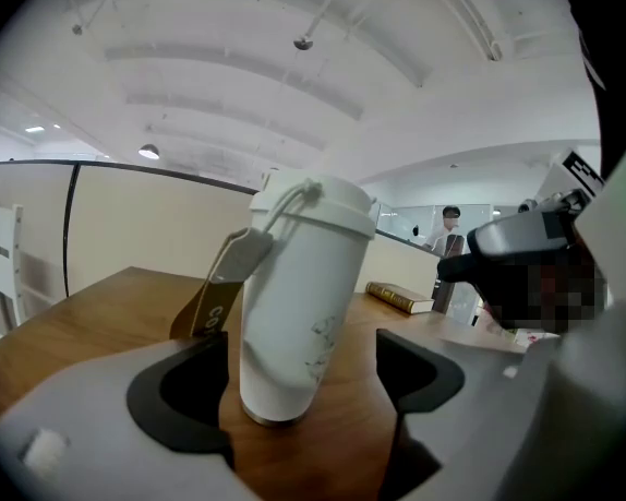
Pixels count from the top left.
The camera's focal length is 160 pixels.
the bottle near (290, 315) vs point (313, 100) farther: point (313, 100)
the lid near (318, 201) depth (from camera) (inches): 2.9
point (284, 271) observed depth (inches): 3.1
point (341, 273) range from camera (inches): 3.4
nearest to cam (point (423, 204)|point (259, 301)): point (259, 301)
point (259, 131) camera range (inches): 140.2
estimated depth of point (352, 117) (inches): 115.1
